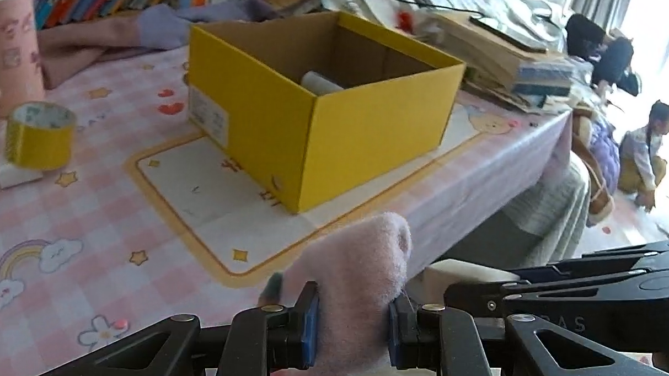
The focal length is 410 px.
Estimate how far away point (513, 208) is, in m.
1.028
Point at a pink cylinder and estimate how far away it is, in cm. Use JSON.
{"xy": [12, 72], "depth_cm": 37.2}
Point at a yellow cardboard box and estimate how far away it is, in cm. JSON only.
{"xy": [306, 146], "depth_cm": 32.8}
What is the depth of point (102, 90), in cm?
49.5
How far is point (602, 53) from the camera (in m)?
2.355
